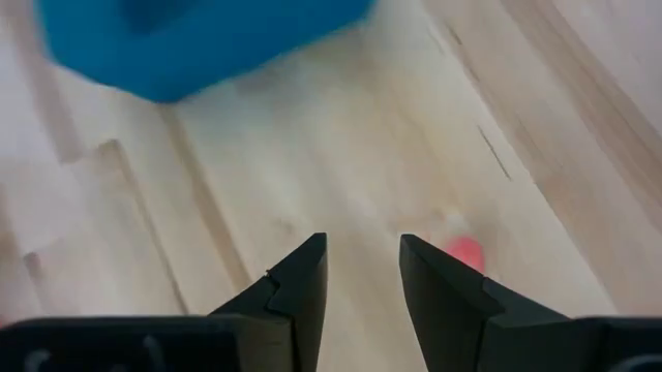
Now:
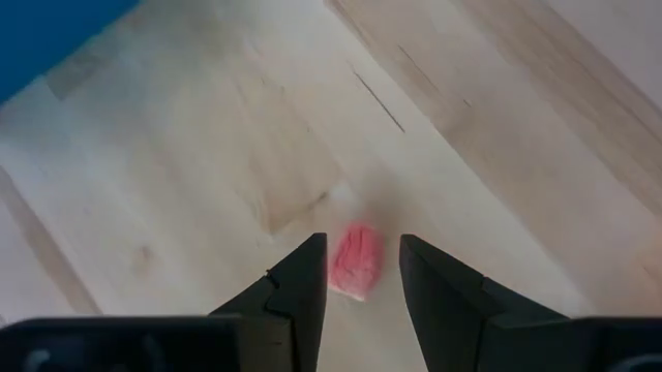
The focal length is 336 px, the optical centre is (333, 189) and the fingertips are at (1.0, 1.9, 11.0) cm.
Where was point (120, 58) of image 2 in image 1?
[295, 77]
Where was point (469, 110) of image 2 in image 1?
[562, 172]
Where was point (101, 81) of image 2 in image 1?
[277, 91]
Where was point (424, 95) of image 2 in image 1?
[529, 155]
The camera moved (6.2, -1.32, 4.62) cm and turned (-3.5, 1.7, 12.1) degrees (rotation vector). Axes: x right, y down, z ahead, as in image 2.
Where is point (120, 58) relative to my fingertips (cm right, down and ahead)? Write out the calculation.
In image 1: (295, 77)
Lens distortion: small
With the camera's turn undone = (295, 77) rotated by (3.5, -1.7, -12.1) degrees = (259, 65)
Parallax in x = 259 − 120 = 139 px
Pixels from centre = 259 − 333 = -74 px
Depth = (focal length × move right − pixels from centre × move ahead) / parallax = (336 × 6.2 − (-74) × 4.62) / 139 = (2083.2 − (-341.88)) / 139 = 2425.08 / 139 = 17.4 cm
Right of the camera ≈ -11.2 cm
Down from the camera ≈ -6.9 cm
Offset = (right, down, depth) − fingertips = (-11.2, -6.9, 17.4) − (1.0, 1.9, 11.0) = (-12.2, -8.8, 6.4) cm
If I closed now, would that point be between the fingertips? no
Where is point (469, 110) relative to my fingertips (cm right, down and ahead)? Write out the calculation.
In image 1: (562, 172)
Lens distortion: small
With the camera's turn undone = (562, 172) rotated by (3.5, -1.7, -12.1) degrees = (539, 106)
Parallax in x = 539 − 469 = 70 px
Pixels from centre = 539 − 333 = 206 px
Depth = (focal length × move right − pixels from centre × move ahead) / parallax = (336 × 6.2 − 206 × 4.62) / 70 = (2083.2 − 951.72) / 70 = 1131.48 / 70 = 16.2 cm
Right of the camera = (x − centre x) × depth / focal length = (469 − 333) × 16.2 / 336 = 6.6 cm
Down from the camera = (y − centre y) × depth / focal length = (110 − 189) × 16.2 / 336 = -3.8 cm
Offset = (right, down, depth) − fingertips = (6.6, -3.8, 16.2) − (1.0, 1.9, 11.0) = (5.6, -5.7, 5.2) cm
If I closed now, would that point be between the fingertips? no
